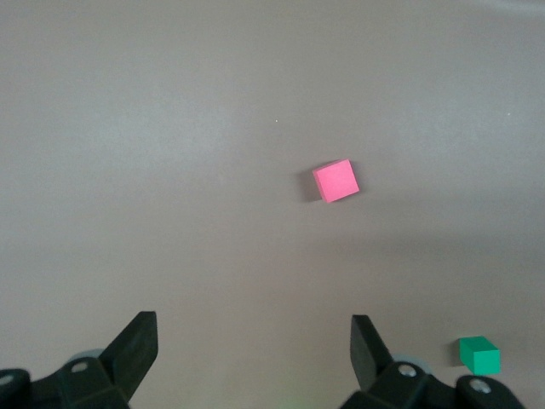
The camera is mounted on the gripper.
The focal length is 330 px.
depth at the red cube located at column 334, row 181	0.572 m
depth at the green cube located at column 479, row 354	0.628 m
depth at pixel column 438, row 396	0.100 m
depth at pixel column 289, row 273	0.653 m
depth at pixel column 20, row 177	0.628 m
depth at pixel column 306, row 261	0.650 m
